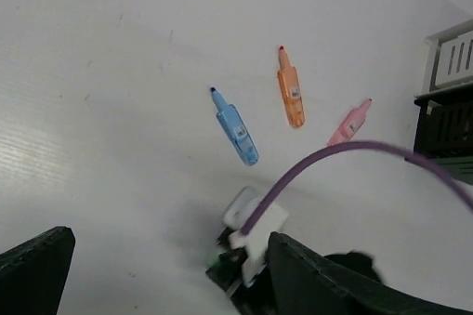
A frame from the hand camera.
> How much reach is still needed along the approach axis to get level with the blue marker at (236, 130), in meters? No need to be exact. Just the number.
0.28
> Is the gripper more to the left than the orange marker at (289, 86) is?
yep
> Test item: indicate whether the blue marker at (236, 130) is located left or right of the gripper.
right
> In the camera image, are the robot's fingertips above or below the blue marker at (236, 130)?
below
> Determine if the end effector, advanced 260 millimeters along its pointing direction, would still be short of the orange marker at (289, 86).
yep
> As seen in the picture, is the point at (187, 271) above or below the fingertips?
below
